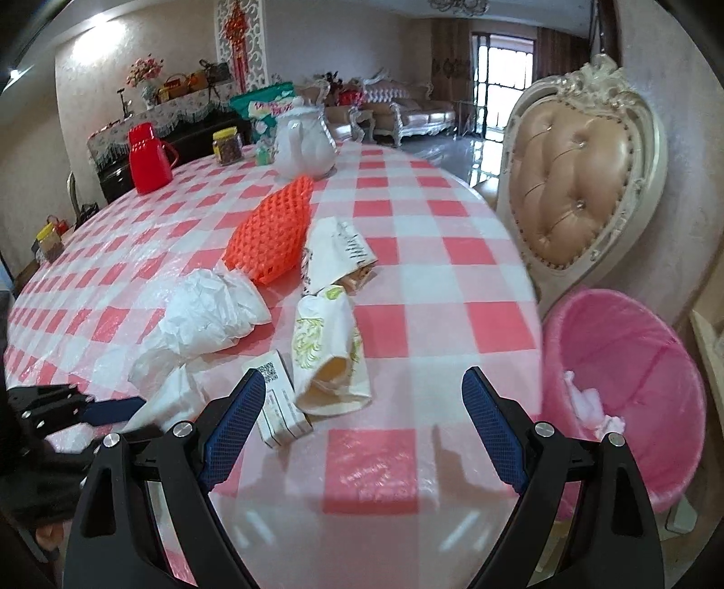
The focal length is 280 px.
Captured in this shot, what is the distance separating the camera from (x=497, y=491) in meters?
0.126

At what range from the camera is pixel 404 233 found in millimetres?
337

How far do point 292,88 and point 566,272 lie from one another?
804mm

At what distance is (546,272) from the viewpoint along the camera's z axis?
53.7cm

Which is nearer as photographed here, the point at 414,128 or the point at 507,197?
the point at 507,197

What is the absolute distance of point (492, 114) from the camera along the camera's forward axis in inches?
162.18

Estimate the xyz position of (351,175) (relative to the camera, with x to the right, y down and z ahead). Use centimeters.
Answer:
(-2.6, -24.3, 51.2)

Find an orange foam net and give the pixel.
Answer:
(276,231)

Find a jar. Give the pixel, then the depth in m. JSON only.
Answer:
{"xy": [229, 145], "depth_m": 0.652}

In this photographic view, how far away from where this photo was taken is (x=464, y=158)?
3.474m

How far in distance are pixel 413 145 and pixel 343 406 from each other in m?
4.442

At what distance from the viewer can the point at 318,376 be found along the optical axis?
148 mm

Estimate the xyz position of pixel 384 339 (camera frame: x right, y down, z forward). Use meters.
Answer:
(0.016, 0.032, 0.220)

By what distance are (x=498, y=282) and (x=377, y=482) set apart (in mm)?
218

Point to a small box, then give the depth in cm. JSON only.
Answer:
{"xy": [276, 403], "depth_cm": 16.3}

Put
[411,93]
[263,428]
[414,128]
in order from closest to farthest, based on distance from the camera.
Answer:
[263,428] < [414,128] < [411,93]

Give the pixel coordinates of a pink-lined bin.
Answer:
(634, 363)

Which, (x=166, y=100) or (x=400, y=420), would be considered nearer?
(x=400, y=420)

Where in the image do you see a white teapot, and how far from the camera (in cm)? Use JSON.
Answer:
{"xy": [308, 145], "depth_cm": 43.7}

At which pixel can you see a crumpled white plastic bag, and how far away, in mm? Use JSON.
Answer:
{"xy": [208, 313], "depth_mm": 183}

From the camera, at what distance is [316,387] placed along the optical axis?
154 mm

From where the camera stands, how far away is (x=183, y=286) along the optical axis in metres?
0.188

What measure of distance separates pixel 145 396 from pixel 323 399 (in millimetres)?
153
